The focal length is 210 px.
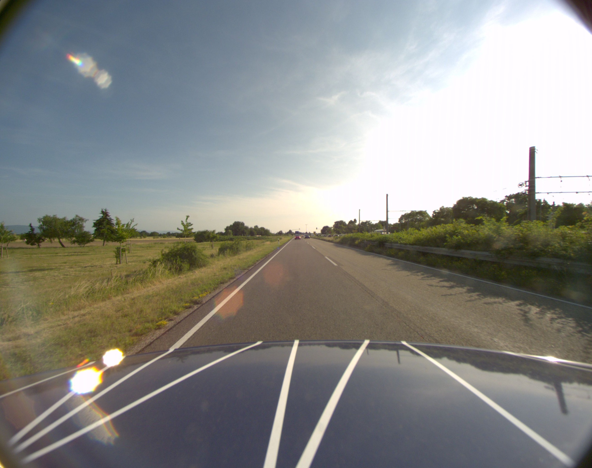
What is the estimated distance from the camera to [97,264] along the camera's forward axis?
18384mm

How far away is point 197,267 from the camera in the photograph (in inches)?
566

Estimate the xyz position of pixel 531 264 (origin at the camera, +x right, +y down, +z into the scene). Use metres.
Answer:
(6.39, 0.78, 5.67)

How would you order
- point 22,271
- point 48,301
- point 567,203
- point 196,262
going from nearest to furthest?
1. point 48,301
2. point 196,262
3. point 22,271
4. point 567,203

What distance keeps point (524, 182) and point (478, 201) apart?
848 inches

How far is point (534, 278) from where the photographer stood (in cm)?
563

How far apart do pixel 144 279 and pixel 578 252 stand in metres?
15.8

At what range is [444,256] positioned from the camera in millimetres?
9082

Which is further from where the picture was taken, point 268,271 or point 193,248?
point 193,248

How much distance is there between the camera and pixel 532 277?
568 cm

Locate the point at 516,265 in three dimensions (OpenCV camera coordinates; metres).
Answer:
(6.46, 0.86, 6.12)

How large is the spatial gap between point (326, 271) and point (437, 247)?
5309 millimetres

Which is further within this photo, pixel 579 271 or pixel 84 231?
pixel 84 231

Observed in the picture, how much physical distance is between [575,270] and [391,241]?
9.84 metres

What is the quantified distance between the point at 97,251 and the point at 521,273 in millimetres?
47217

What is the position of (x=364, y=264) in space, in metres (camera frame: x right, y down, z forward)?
(3.50, 1.46, 10.80)

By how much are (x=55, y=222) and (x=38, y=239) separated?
17.9ft

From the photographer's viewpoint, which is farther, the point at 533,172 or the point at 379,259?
the point at 533,172

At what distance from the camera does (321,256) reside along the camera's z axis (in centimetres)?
1494

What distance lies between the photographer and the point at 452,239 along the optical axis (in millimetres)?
9434

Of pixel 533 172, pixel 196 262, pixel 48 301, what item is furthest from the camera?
pixel 533 172

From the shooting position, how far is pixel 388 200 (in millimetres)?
50026

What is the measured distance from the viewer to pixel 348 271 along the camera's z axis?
904cm
